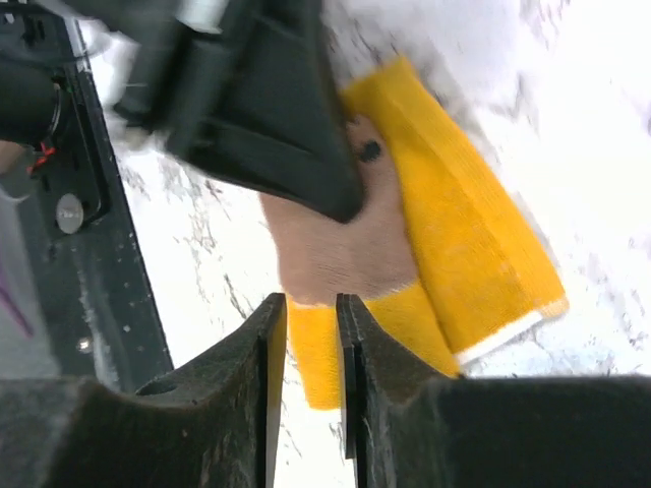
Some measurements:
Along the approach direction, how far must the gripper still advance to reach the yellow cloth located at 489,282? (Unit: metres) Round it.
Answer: 0.03 m
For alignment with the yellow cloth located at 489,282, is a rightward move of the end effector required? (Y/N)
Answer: Y
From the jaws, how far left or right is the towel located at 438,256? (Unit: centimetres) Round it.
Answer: 6 cm right
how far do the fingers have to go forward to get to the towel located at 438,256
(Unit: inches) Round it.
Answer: 2 in
